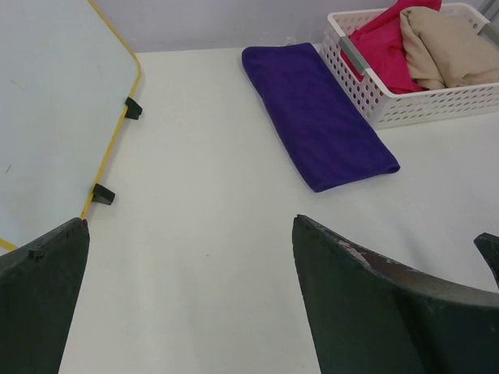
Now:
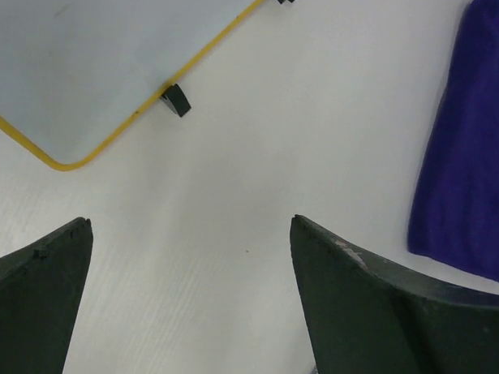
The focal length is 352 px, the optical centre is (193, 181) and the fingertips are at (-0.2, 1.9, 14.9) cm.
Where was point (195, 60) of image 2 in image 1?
[102, 168]
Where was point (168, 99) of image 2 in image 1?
[100, 196]
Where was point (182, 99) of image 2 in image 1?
[107, 191]
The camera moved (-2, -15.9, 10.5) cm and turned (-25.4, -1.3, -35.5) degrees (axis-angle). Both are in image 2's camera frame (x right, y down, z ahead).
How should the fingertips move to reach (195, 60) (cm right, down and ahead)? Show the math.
Match in image 1: (102, 168)
Lens distortion: small
Without the rotation = (102, 168) rotated by (25.4, 1.3, 35.5) degrees = (177, -51)
Parallax in y = -51 - 60 = -111 px
Pixels from centre = -51 - 181 = -232 px
Depth = (focal length · move down - pixels from centre · move ahead) / parallax = (352 · (-15.9) - (-232) · 10.5) / (-111) = (-5596.8 - (-2436)) / (-111) = -3160.8 / (-111) = 28.5 cm
Right of the camera = (x - centre x) · depth / focal length = (195 - 193) · 28.5 / 352 = 0.2 cm
Down from the camera = (y - centre y) · depth / focal length = (60 - 181) · 28.5 / 352 = -9.8 cm
From the fingertips = (right, down, depth) - fingertips = (0.2, -9.8, 28.5) - (-0.2, 1.9, 14.9) = (0.4, -11.7, 13.6) cm
Between the fingers? no
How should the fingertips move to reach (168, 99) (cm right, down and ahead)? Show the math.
Match in image 1: (100, 196)
Lens distortion: small
Without the rotation = (100, 196) rotated by (25.4, 1.3, 35.5) degrees = (158, -21)
Parallax in y = -21 - 99 = -120 px
Pixels from centre = -21 - 181 = -202 px
Depth = (focal length · move down - pixels from centre · move ahead) / parallax = (352 · (-15.9) - (-202) · 10.5) / (-120) = (-5596.8 - (-2121)) / (-120) = -3475.8 / (-120) = 29.0 cm
Right of the camera = (x - centre x) · depth / focal length = (168 - 193) · 29.0 / 352 = -2.1 cm
Down from the camera = (y - centre y) · depth / focal length = (99 - 181) · 29.0 / 352 = -6.8 cm
From the fingertips = (right, down, depth) - fingertips = (-2.1, -6.8, 29.0) - (-0.2, 1.9, 14.9) = (-1.9, -8.7, 14.1) cm
Between the fingers? no
